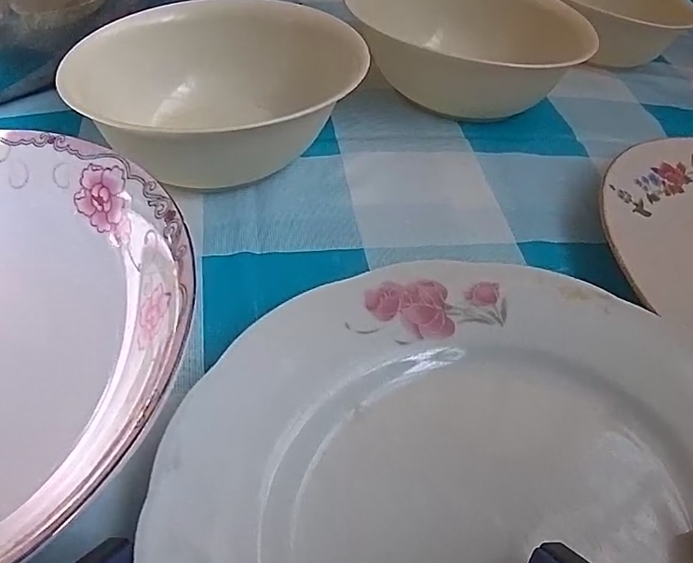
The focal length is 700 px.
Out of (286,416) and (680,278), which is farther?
(680,278)

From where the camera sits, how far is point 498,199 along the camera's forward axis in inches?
10.61

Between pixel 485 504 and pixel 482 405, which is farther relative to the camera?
pixel 482 405

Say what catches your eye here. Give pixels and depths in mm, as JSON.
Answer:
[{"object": "pale blue plate", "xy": [471, 487], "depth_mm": 169}]

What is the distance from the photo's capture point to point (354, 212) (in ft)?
0.84

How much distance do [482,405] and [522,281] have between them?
4.5 cm

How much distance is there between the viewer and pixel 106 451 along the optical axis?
5.50 inches

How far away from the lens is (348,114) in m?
0.30

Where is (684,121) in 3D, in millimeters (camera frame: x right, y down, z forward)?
(181, -92, 339)

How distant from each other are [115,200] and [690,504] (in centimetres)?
19.1

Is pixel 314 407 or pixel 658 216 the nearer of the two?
pixel 314 407

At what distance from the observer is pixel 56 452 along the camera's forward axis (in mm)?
169

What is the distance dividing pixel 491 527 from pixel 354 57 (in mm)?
177

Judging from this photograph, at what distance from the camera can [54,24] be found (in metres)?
0.27

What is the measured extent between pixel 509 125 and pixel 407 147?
0.06 meters

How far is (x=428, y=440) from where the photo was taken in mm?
178

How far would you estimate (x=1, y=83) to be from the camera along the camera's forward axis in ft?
0.93

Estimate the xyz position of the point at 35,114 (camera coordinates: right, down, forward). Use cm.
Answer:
(-14.4, -8.3, 29.8)
